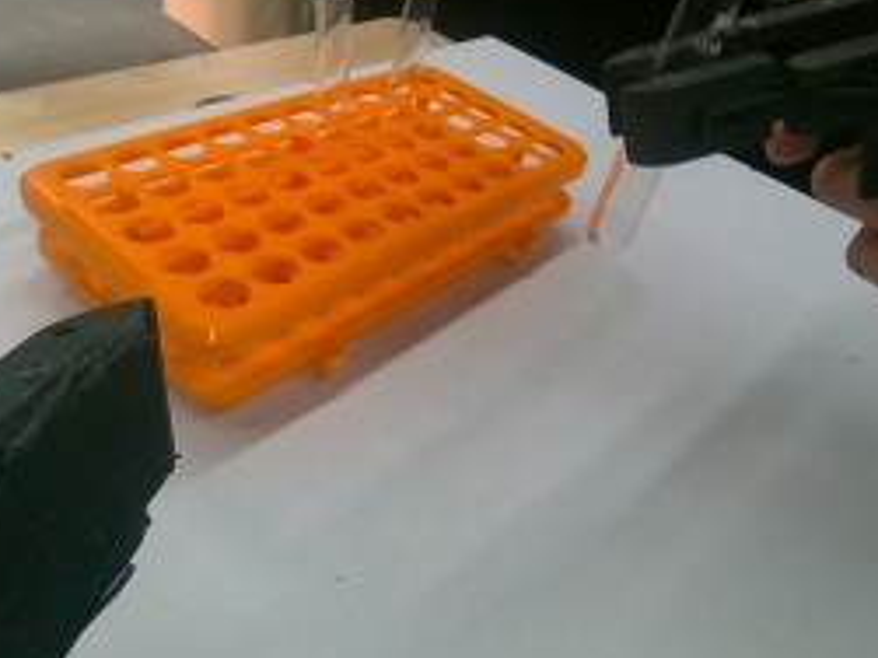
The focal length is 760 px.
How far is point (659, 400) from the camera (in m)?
0.336
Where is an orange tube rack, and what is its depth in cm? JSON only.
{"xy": [285, 229], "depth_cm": 30.8}
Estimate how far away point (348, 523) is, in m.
0.259
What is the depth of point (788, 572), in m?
0.277
